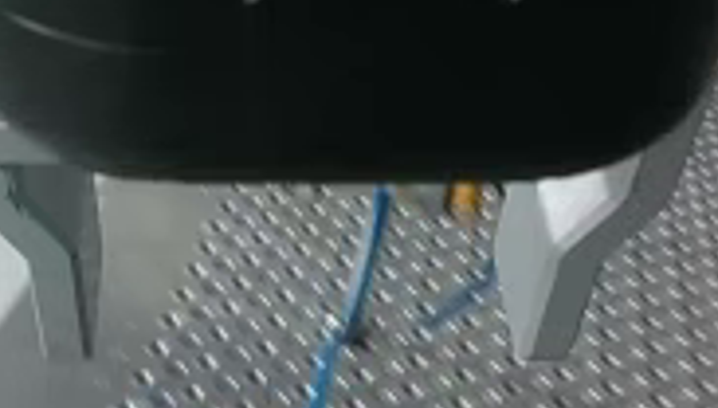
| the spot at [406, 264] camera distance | 56.5 centimetres. |
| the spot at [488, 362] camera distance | 51.2 centimetres. |
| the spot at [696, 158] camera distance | 74.3 centimetres. |
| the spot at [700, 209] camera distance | 68.4 centimetres. |
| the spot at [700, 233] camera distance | 65.8 centimetres. |
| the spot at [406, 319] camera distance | 52.4 centimetres. |
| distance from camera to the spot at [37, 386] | 42.9 centimetres. |
